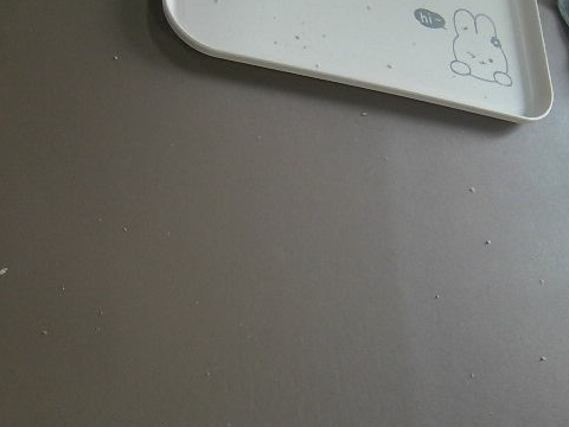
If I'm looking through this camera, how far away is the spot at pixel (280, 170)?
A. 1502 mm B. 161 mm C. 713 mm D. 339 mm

D

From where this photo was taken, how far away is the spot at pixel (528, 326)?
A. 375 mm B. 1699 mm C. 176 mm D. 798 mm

A

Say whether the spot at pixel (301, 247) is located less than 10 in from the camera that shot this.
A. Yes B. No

B

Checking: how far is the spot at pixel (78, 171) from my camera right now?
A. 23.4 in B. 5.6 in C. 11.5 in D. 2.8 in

C

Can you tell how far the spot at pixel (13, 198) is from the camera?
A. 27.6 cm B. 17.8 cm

A

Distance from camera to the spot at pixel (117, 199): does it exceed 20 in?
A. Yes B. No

B

